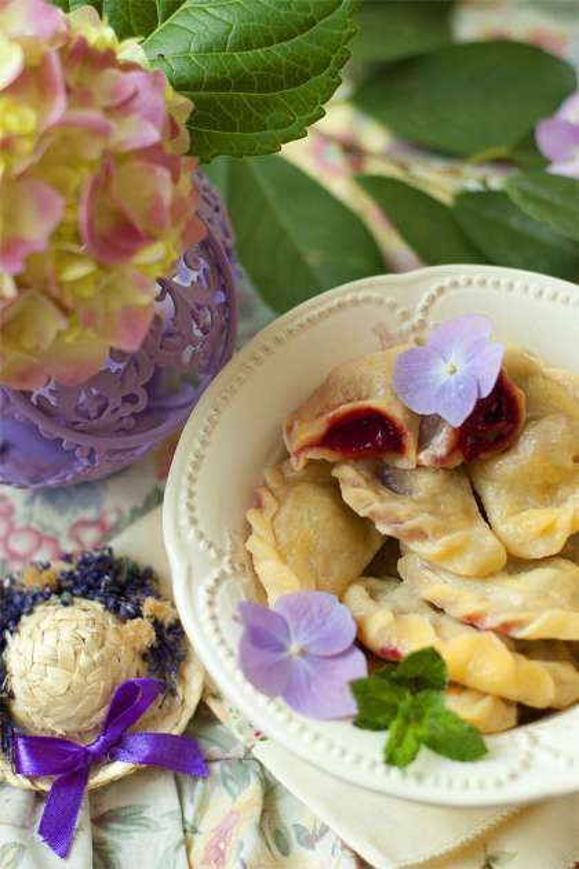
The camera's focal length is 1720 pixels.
camera-to-purple flower on dumpling near (302, 653) distance	52.9 cm
the surface at (468, 719) depth estimate	52.6 cm
proximity winner the purple satin ribbon vs the sprig of mint	the sprig of mint
true distance the surface at (506, 308) to the cherry-filled dumpling near (425, 513)	9.2 cm
the surface at (506, 308) depth from viewpoint	61.2 cm
distant one of the green leaf near (468, 95), the cherry-filled dumpling near (425, 513)	the green leaf
3D dist the green leaf near (468, 95) to the purple satin ribbon near (99, 752)	35.8 cm
distance camera to the surface at (360, 377)	58.7 cm
